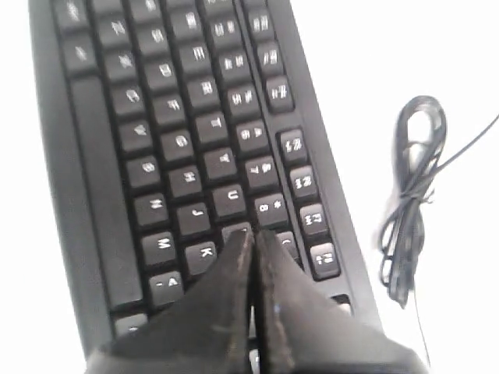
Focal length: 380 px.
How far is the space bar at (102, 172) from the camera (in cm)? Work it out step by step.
True size ≈ 11.2 cm
Opposite edges: (85, 80), (126, 303)
Apparent size = √((126 − 85)² + (303 − 80)²) = 227 px
Distance from the camera = focal length × true size ÷ apparent size = 380 × 11.2 ÷ 227 = 18.7 cm
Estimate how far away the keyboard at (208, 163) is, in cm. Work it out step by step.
True size ≈ 14.1 cm
Opposite edges: (50, 179), (330, 152)
Apparent size = √((330 − 50)² + (179 − 152)²) = 281 px
Distance from the camera = focal length × true size ÷ apparent size = 380 × 14.1 ÷ 281 = 19.1 cm
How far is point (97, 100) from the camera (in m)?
0.20
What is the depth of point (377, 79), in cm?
22.6
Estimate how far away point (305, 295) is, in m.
0.08
